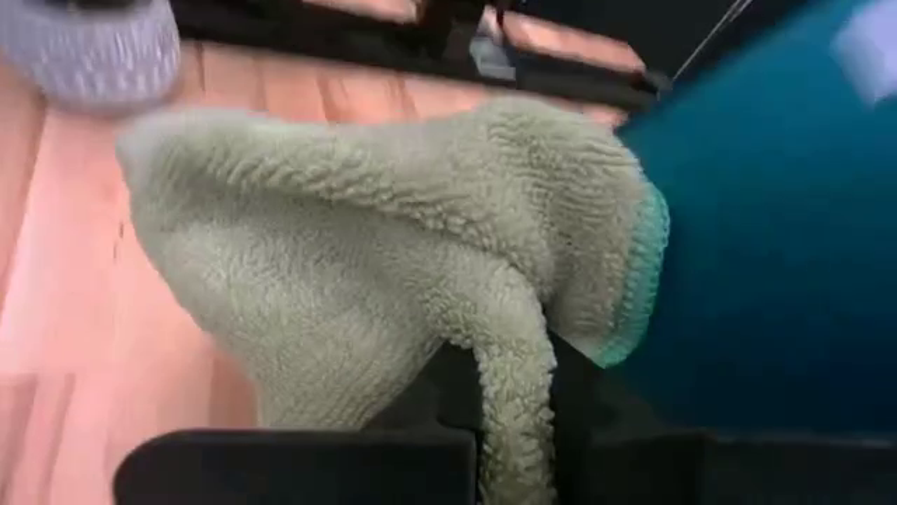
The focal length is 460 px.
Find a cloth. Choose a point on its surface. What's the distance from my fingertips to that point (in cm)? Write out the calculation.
Where the fingertips would meet: at (495, 333), depth ≈ 10.9 cm
Cloth: at (353, 244), depth ≈ 9.6 cm
Forward = object depth - fingertip depth = 9.6 - 10.9 = -1.3 cm
Right of the fingertips ≈ -3.1 cm
Down from the fingertips ≈ -2.1 cm
Straight-line distance = √(forward² + right² + down²) = √((-1.3)² + (-3.1)² + (-2.1)²) = 4.0 cm
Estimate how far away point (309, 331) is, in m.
0.100
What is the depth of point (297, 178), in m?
0.092
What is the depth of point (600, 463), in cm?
5.3
